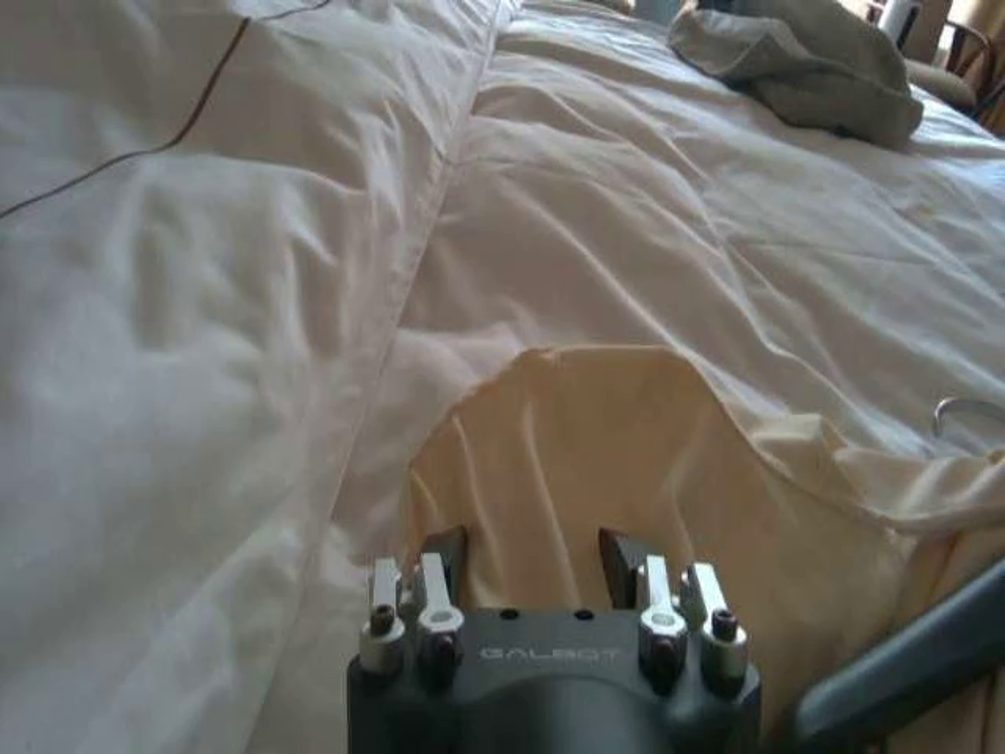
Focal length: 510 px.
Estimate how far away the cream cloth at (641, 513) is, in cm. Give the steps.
True span: about 23.4 cm
Edge pixels: (424, 446), (930, 604)
Span in pixels = sqrt((930 - 424)^2 + (604 - 446)^2) = 530 px
Distance = focal length * true span / span in pixels = 510 * 23.4 / 530 = 22.5 cm
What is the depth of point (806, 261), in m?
0.472
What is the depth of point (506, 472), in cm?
22.9
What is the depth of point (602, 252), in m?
0.405
